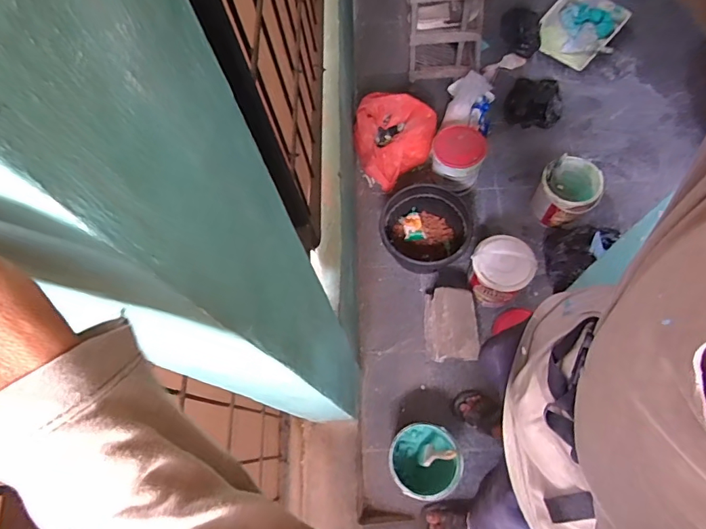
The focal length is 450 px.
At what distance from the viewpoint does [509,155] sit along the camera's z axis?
173.8 cm

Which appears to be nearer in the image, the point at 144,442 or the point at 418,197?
the point at 144,442

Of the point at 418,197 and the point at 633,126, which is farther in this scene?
the point at 633,126

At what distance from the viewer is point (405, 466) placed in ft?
4.30

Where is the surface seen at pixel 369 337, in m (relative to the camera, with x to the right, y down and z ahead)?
(0.057, 0.249, 1.541)

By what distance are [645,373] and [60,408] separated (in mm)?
329

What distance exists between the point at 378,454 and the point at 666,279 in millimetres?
1257

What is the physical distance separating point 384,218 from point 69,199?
1.36 meters

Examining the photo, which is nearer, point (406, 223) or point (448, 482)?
point (448, 482)

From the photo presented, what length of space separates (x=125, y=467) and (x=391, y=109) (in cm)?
169.1

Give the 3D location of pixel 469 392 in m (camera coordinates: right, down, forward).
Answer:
(0.372, 0.408, 1.432)

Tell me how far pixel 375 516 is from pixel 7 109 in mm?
1445

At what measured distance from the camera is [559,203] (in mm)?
1457

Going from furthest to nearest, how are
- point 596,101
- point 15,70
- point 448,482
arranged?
point 596,101, point 448,482, point 15,70

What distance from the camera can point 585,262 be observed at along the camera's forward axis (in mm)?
1394

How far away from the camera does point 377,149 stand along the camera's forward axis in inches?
66.24

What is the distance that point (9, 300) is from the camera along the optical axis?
0.458ft

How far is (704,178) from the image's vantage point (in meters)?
0.27

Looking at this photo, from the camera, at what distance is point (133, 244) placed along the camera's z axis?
0.20m

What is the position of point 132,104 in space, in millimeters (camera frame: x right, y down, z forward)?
(-100, -73, 204)

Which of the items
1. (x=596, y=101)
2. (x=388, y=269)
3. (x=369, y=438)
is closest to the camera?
(x=369, y=438)

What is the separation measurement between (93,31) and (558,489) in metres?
0.56

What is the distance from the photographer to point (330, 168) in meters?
1.14
